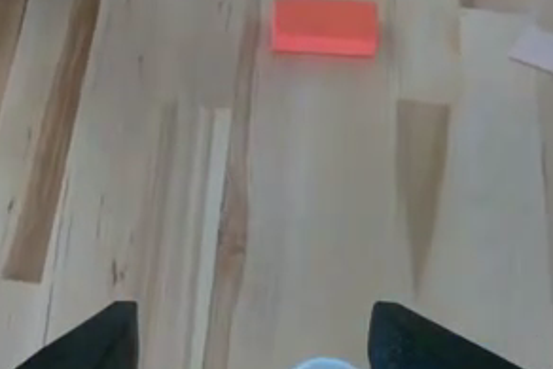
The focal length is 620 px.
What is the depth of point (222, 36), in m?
0.37
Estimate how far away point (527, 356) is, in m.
0.31
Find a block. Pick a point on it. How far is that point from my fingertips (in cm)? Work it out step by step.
Where the fingertips would meet: pixel (264, 333), depth ≈ 11.0 cm
Block: pixel (321, 25), depth ≈ 35.6 cm
Ahead = object depth - fingertip depth = 35.6 - 11.0 = 24.6 cm
Right of the fingertips ≈ 5.5 cm
Down from the fingertips ≈ -13.6 cm
Distance = √(ahead² + right² + down²) = √(24.6² + 5.5² + (-13.6)²) = 28.6 cm
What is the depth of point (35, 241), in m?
0.33
